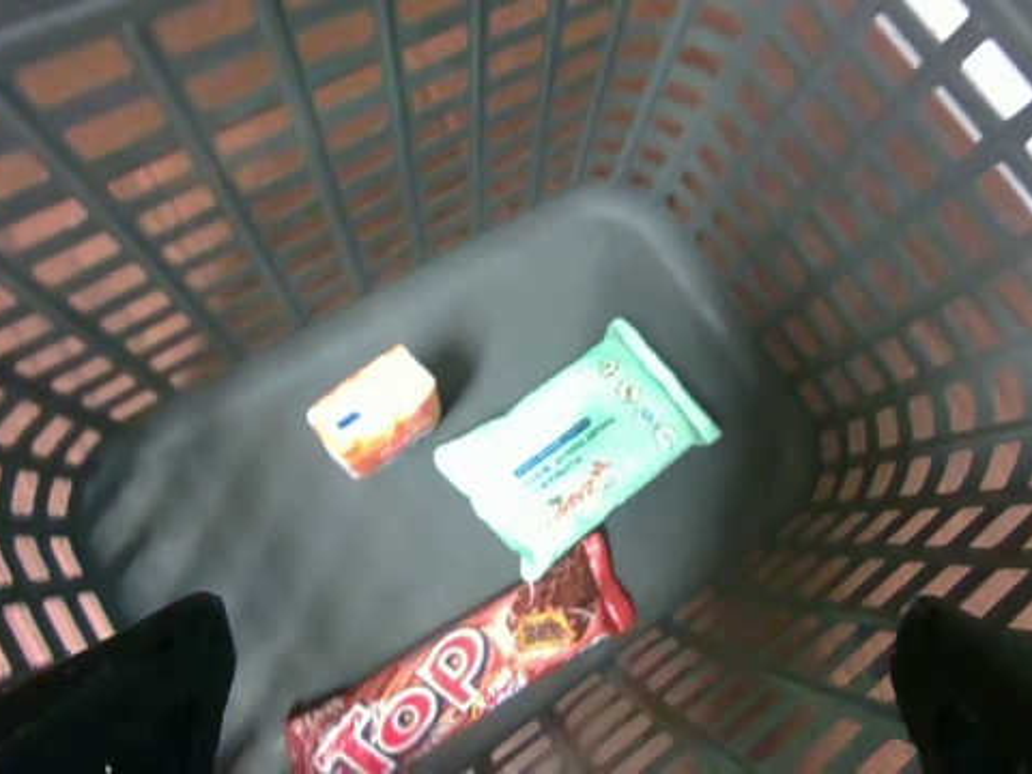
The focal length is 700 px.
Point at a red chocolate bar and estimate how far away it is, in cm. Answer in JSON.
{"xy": [448, 699], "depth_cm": 32.9}
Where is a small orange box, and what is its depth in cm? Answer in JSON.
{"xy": [373, 409], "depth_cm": 30.8}
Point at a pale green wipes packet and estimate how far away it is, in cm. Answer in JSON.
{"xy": [572, 446], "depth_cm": 36.1}
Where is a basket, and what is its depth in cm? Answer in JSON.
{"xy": [876, 280], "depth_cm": 30.9}
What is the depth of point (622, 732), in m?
0.271
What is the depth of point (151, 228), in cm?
22.5
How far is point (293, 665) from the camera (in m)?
0.339
